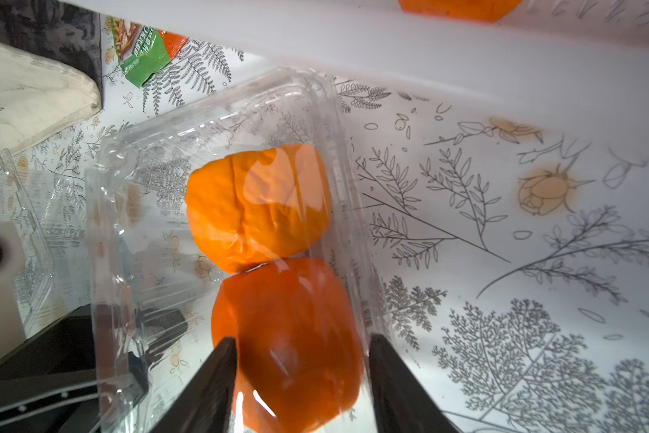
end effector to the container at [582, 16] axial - 7.7cm.
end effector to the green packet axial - 21.8cm.
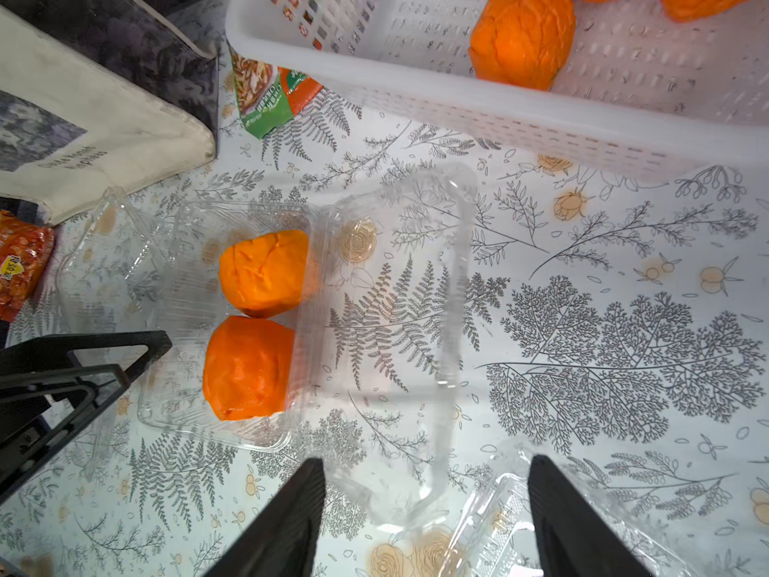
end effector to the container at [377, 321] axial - 16.7cm.
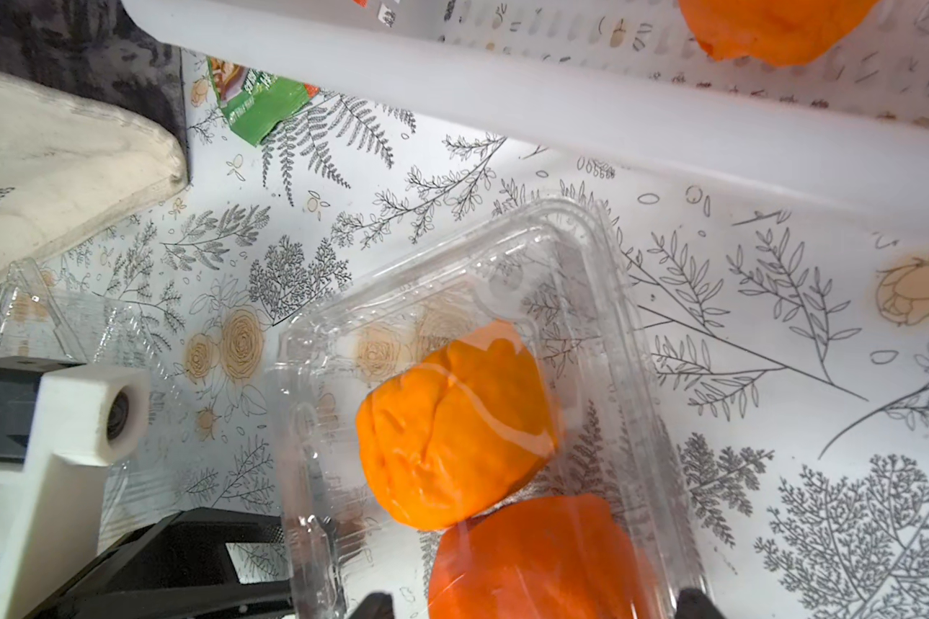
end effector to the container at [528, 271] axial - 13.3cm.
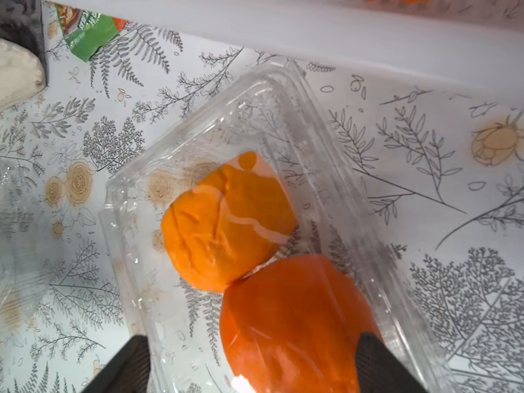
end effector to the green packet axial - 24.0cm.
